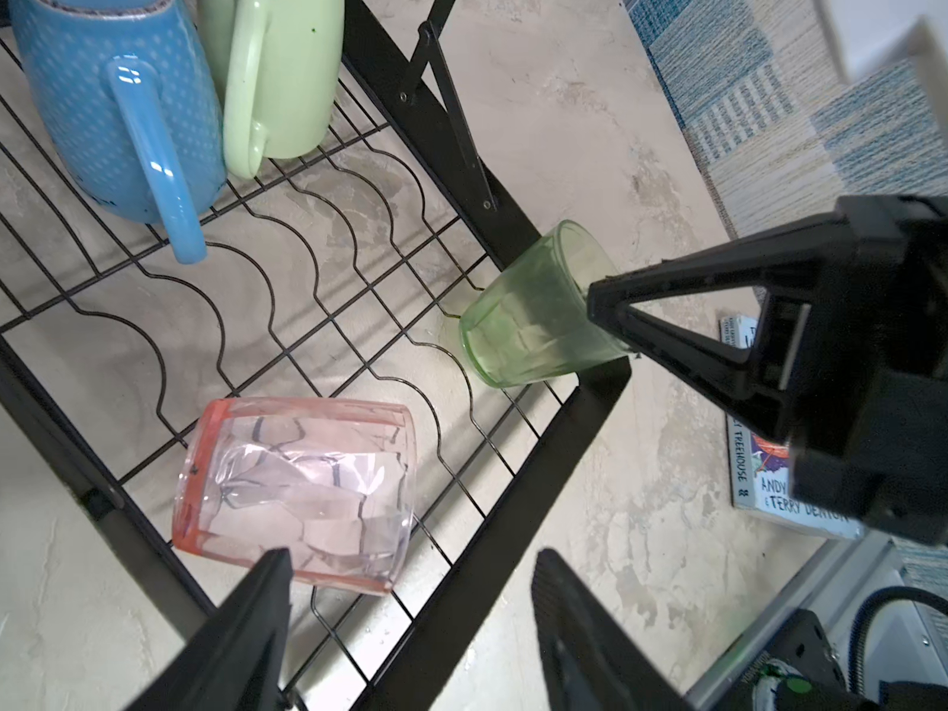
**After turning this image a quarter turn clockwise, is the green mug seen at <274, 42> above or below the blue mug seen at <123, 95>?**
Below

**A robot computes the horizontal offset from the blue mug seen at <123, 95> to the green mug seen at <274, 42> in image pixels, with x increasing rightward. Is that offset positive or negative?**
Positive

